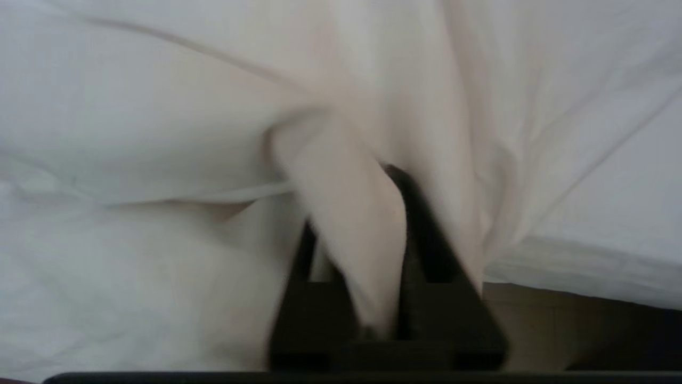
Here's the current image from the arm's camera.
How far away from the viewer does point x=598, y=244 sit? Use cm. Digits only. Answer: 26.5
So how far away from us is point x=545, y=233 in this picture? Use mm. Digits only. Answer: 263
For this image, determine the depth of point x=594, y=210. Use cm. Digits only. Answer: 26.3
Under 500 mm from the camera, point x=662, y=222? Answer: yes
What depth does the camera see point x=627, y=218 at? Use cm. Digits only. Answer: 26.5
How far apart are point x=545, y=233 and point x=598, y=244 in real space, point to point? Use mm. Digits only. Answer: 46
